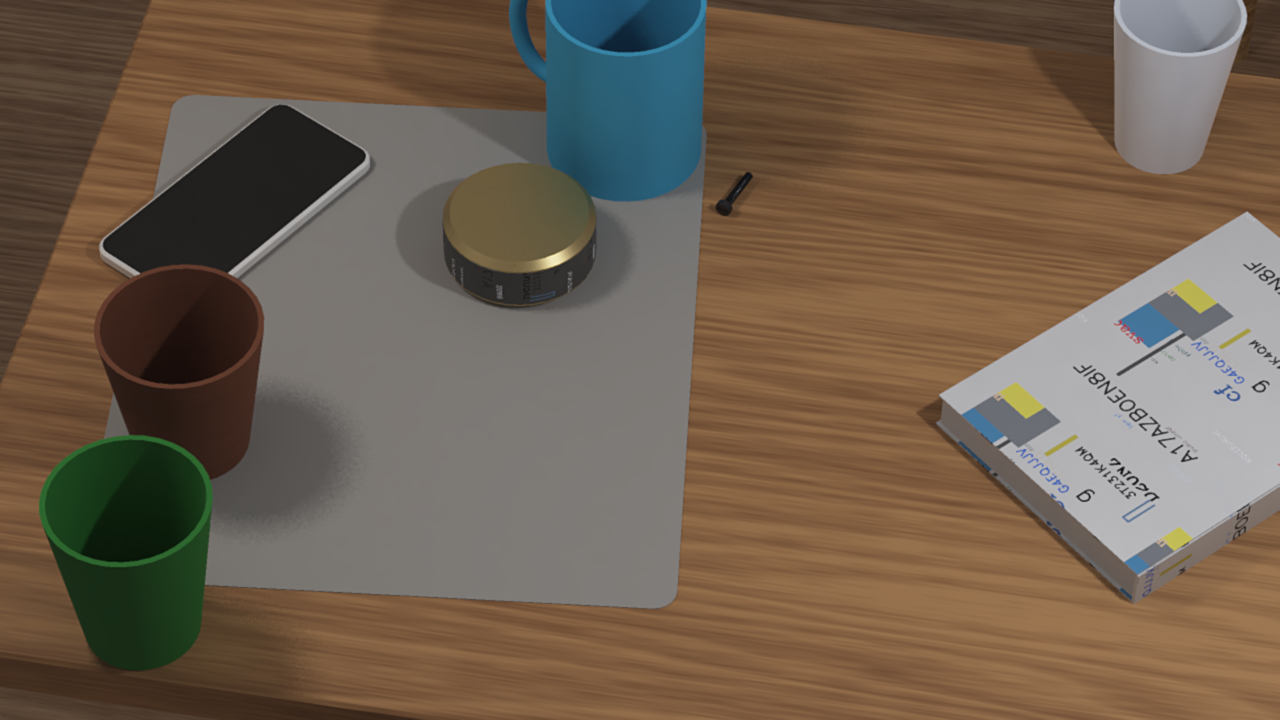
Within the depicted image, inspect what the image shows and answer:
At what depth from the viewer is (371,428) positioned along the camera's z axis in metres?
2.01

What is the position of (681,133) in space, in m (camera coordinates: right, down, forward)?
(0.023, -0.127, 2.104)

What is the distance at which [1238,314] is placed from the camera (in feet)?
6.69

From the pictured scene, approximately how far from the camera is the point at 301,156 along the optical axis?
7.001 ft

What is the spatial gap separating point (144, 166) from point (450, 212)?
195 millimetres

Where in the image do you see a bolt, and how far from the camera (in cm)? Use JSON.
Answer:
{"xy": [733, 195], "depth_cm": 212.1}

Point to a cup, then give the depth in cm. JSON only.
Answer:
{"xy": [185, 347], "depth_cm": 199.4}

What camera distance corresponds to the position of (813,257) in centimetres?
209.8

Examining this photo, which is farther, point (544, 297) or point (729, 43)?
point (729, 43)

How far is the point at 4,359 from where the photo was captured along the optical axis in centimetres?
297.4

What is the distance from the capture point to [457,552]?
194.9 centimetres

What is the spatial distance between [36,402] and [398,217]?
0.774 feet

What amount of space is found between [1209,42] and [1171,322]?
0.19 m

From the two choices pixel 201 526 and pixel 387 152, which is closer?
pixel 201 526

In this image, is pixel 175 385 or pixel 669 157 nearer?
pixel 175 385

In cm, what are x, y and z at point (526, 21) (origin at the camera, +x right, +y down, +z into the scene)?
(-6.5, -19.4, 214.2)

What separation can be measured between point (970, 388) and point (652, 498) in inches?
7.14

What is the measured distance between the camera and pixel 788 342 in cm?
205.3

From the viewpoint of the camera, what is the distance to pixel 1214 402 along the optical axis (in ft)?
6.55
